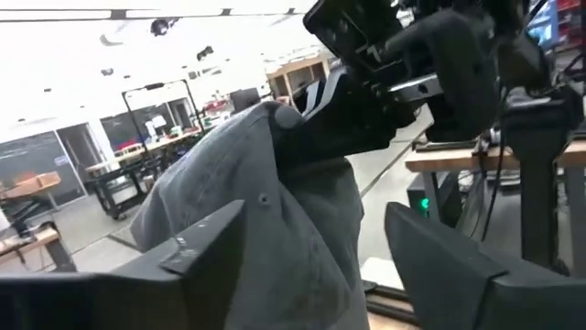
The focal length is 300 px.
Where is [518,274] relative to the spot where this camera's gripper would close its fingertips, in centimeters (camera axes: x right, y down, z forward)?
(3.5, 0.2, -5.1)

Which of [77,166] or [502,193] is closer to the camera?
[502,193]

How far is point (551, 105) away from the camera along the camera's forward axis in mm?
405

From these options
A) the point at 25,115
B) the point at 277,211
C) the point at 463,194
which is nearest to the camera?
the point at 277,211

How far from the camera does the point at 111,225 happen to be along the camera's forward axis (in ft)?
15.635

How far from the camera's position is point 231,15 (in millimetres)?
5469

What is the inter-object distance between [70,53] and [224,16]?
2622mm

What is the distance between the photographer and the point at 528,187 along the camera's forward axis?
44.8 cm

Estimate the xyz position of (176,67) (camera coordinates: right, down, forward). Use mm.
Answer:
(-2169, -1822, 5389)

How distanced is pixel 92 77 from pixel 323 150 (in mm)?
6146

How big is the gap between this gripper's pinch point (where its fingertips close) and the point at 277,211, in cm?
7.9

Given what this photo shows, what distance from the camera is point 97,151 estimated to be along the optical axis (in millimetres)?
5153

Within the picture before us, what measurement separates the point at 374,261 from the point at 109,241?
4.416 metres

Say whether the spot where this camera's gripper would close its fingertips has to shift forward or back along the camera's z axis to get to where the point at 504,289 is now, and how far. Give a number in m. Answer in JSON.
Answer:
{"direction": "back", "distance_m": 0.054}

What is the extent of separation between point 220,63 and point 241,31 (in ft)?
2.386

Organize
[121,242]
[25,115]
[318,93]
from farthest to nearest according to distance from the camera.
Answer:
[25,115]
[121,242]
[318,93]

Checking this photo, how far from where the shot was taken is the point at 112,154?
5.239 metres

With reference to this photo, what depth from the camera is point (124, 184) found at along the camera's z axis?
5143mm

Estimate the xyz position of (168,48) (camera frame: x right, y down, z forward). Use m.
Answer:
(-2.273, -2.146, 5.309)

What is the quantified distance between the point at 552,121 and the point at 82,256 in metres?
4.826

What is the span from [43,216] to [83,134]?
2.898 metres

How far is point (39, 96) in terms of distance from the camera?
464.3 cm

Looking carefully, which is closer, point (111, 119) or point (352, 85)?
point (352, 85)

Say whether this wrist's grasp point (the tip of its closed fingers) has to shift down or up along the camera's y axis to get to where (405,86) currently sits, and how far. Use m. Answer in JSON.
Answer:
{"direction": "up", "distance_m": 0.066}

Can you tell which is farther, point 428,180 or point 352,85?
point 428,180

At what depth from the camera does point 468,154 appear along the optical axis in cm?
145.9

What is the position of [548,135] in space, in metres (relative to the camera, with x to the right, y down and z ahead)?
(0.361, -0.045, 0.417)
